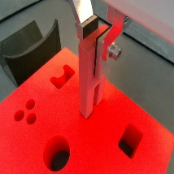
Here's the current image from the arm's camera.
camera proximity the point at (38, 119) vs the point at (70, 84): The point at (38, 119)
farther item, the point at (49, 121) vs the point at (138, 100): The point at (138, 100)
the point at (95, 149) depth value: 7 inches
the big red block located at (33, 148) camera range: 7 inches
